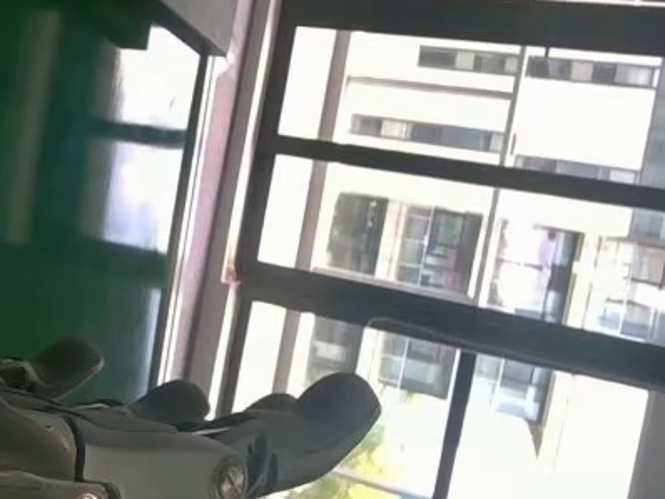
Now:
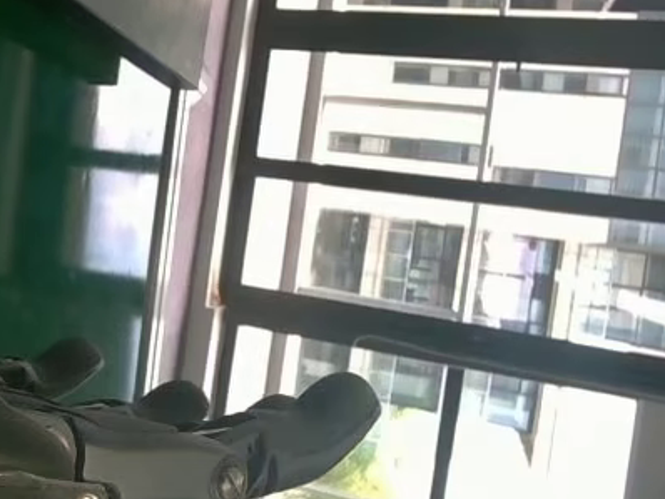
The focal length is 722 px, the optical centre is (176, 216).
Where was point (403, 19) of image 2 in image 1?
[431, 0]
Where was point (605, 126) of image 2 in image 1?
[633, 117]
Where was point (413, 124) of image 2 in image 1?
[437, 108]
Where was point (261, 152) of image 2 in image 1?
[282, 130]
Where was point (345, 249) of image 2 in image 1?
[362, 232]
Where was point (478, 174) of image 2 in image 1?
[500, 160]
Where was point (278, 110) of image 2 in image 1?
[300, 89]
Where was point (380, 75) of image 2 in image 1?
[405, 58]
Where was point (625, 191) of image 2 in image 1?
[650, 183]
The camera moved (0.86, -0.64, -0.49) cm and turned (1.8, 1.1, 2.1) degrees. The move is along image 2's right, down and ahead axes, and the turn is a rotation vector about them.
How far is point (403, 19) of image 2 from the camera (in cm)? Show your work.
Match in image 1: (431, 0)
Lens distortion: small
Corrected for the turn = (431, 0) rotated by (-1.8, -1.1, -2.1) degrees = (406, 17)
Disparity in x = 406 - 403 = 3 px, too small to triangulate
Depth by eye ≈ 254.8 cm
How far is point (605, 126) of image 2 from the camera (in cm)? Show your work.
Match in image 1: (633, 117)
Lens distortion: small
Corrected for the turn = (633, 117) rotated by (-1.8, -1.1, -2.1) degrees = (609, 125)
Disparity in x = 609 - 605 = 4 px, too small to triangulate
Depth by eye ≈ 230.5 cm
